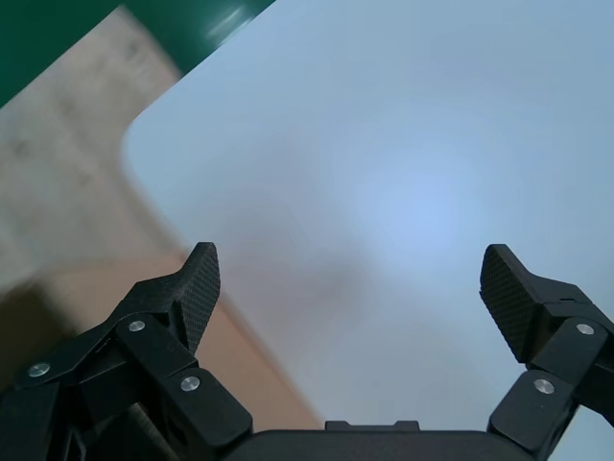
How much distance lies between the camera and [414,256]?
1.173ft

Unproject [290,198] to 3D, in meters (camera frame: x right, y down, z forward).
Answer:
(-0.013, -0.027, 0.353)

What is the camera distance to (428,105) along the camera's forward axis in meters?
0.343

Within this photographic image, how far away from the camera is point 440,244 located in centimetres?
35.6

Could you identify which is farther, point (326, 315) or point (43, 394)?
point (326, 315)

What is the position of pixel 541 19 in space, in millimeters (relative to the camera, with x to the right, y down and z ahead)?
(193, -173, 333)

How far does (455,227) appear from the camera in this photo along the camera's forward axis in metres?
0.354

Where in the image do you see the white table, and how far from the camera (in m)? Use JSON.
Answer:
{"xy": [456, 174], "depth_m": 0.348}

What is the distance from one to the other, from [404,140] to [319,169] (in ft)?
0.244

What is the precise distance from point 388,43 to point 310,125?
91 mm

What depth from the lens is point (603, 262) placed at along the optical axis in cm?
35.6

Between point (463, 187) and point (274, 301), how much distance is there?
0.189m

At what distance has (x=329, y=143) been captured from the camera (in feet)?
1.140

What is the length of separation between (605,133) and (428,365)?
252 millimetres

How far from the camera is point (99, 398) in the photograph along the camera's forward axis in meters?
0.099

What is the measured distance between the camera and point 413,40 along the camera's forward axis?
336 millimetres
